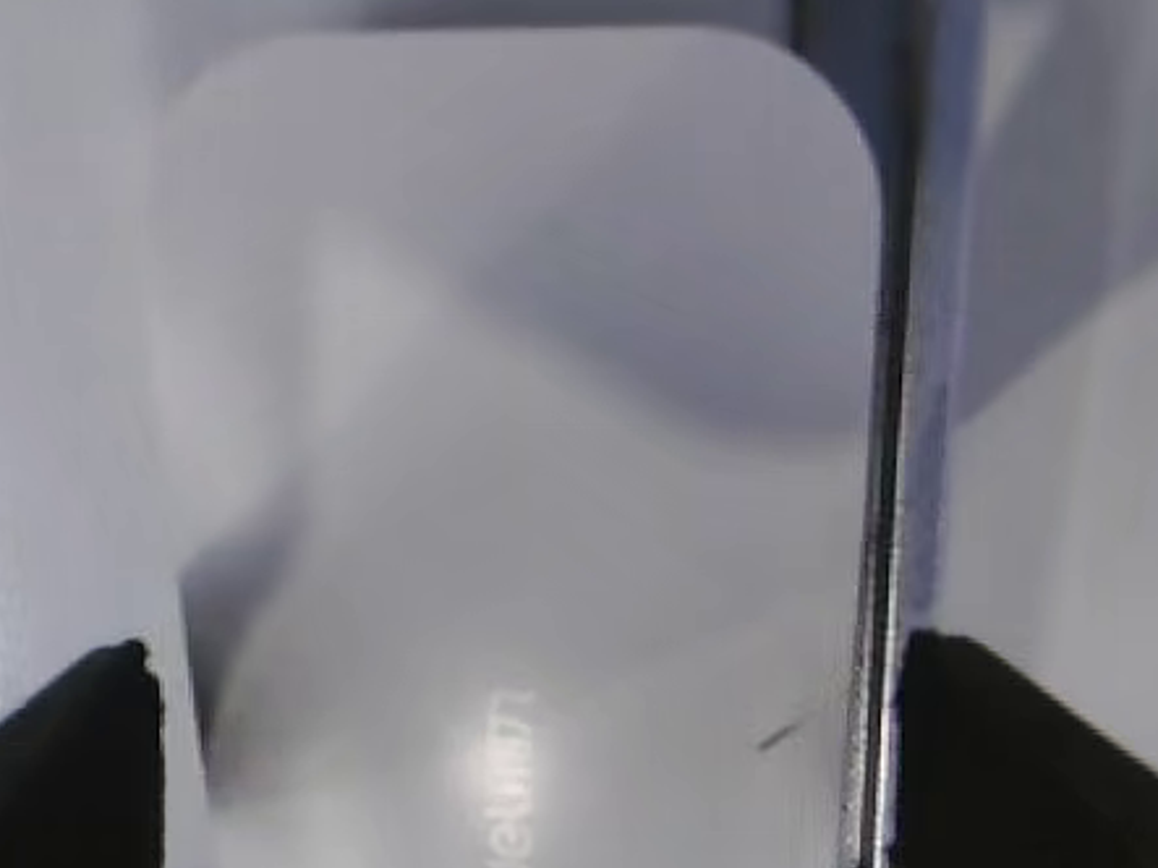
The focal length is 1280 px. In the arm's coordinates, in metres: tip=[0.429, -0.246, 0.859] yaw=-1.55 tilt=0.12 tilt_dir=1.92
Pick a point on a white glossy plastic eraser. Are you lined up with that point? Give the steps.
White glossy plastic eraser: at (516, 579)
Spot straight below the gripper: (521, 721)
Error right in the picture ≈ 0.000 m
Error up in the picture ≈ 0.017 m
Picture right, in the arm's axes = (cos(yaw), sin(yaw)) = (cos(-1.55), sin(-1.55)) = (0.021, -1.000)
Picture up, in the arm's axes = (-sin(yaw), cos(yaw)) = (1.000, 0.021)
Move = error right × picture right + error up × picture up = 0.000 × (0.021, -1.000) + 0.017 × (1.000, 0.021) = (0.017, 0.000) m
New position = tip + move = (0.429, -0.246) + (0.017, 0.000) = (0.446, -0.246) m
Length of the move = √(0.017² + 0.000²) = 0.017 m
Lined up (within 0.02 m)? 0.017 < 0.02, so yes
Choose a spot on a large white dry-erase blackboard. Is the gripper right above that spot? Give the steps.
Large white dry-erase blackboard: at (897, 393)
Spot straight below the gripper: (521, 721)
Error right in the picture ≈ 0.036 m
Error up in the picture ≈ 0.023 m
Picture right, in the arm's axes = (cos(yaw), sin(yaw)) = (cos(-1.55), sin(-1.55)) = (0.021, -1.000)
Picture up, in the arm's axes = (-sin(yaw), cos(yaw)) = (1.000, 0.021)
Move = error right × picture right + error up × picture up = 0.036 × (0.021, -1.000) + 0.023 × (1.000, 0.021) = (0.024, -0.036) m
New position = tip + move = (0.429, -0.246) + (0.024, -0.036) = (0.453, -0.282) m
Length of the move = √(0.024² + (-0.036)²) = 0.043 m
Lined up (within 0.02 m)? 0.043 ≥ 0.02, so no
